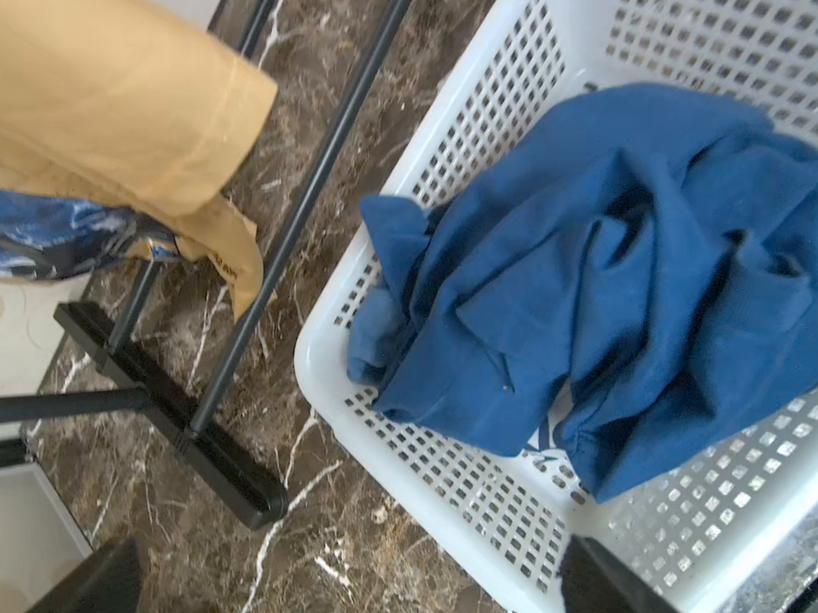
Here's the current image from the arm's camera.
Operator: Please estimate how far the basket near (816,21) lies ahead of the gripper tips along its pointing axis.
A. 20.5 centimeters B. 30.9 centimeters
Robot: A
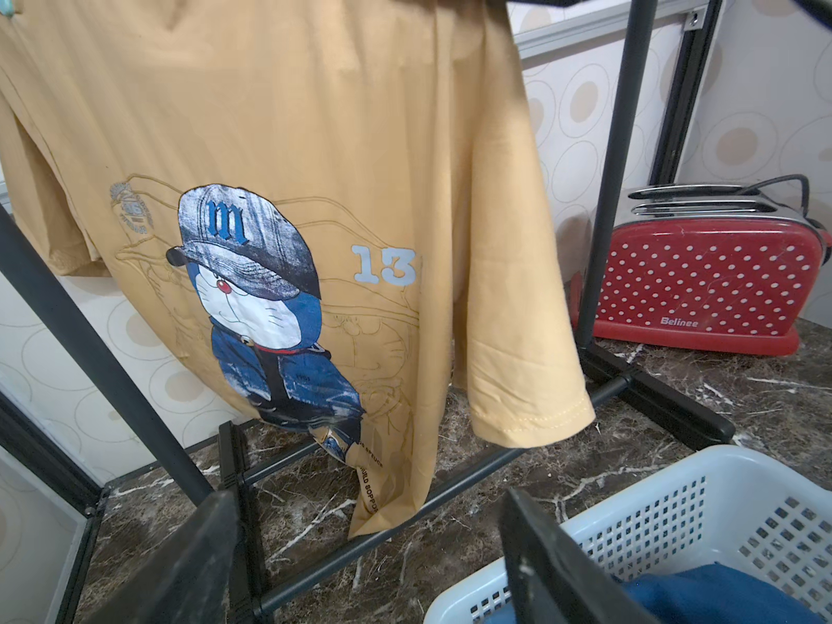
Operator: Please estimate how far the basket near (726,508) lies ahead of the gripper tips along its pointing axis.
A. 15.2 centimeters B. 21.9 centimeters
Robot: A
